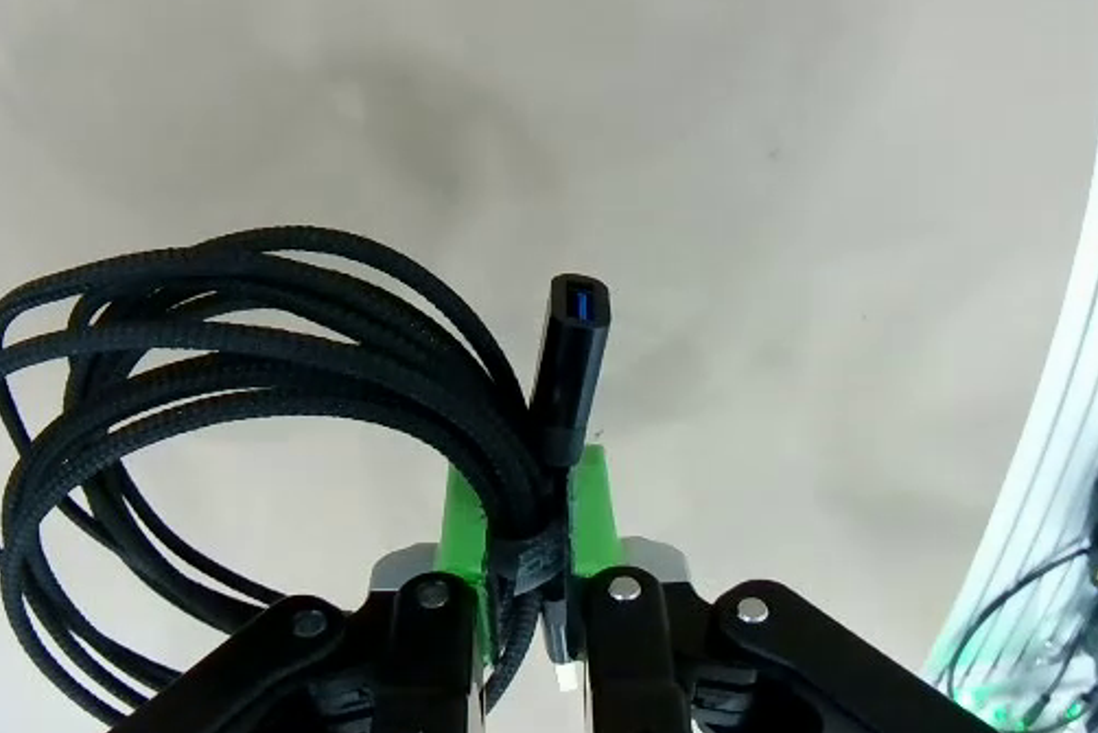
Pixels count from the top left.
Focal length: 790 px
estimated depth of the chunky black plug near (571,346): 13 cm.
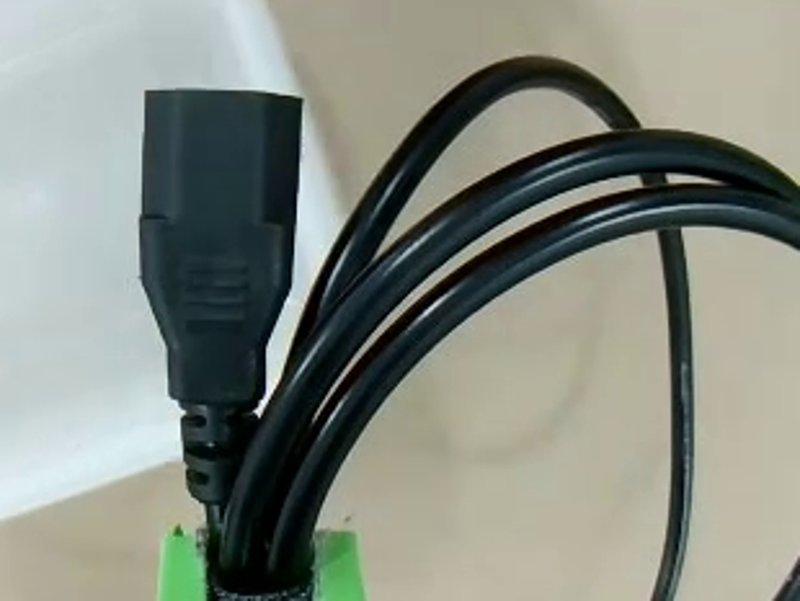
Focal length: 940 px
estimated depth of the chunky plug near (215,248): 13 cm.
